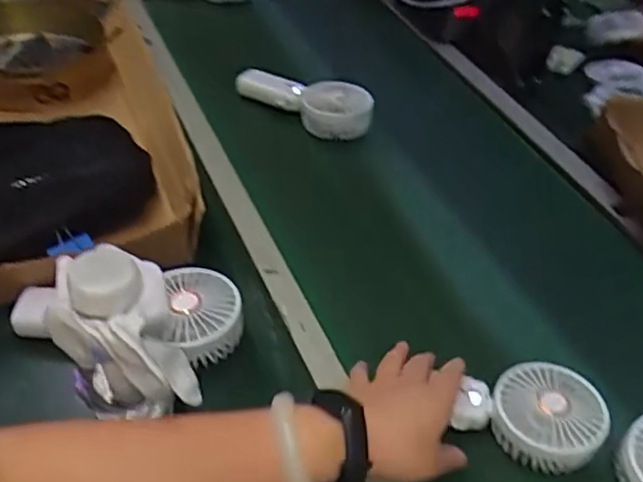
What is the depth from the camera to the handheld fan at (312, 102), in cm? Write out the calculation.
Opposite edges: (237, 91), (374, 111)
True size across the line of sight ≈ 17.5 cm
Size in pixels = √((374 − 237)² + (111 − 91)²) = 138 px
Focal length ≈ 640 px
Distance from the camera = focal length × true size ÷ size in pixels = 640 × 17.5 ÷ 138 = 81.2 cm
